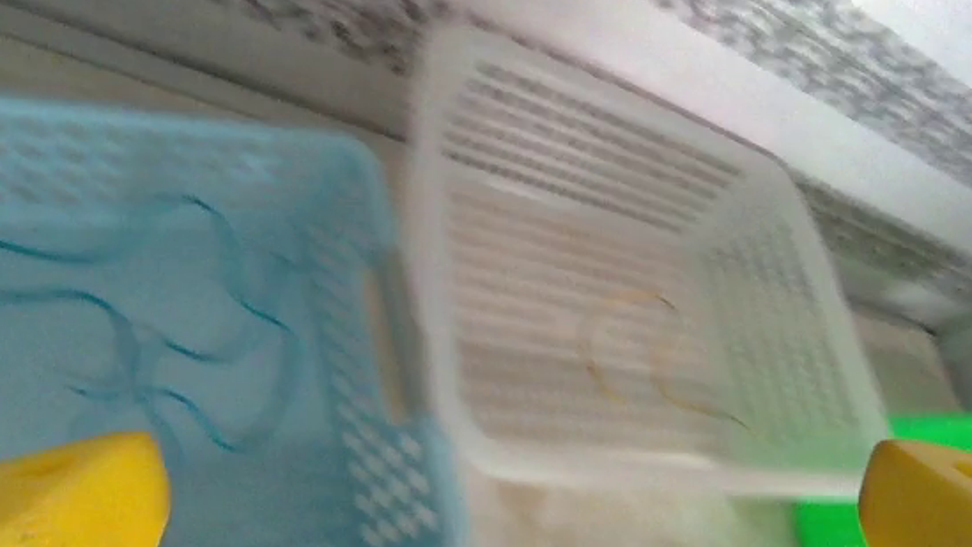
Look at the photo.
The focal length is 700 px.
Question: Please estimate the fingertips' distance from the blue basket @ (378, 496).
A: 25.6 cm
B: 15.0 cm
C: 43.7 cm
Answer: A: 25.6 cm

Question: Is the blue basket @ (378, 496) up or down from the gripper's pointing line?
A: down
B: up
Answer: A: down

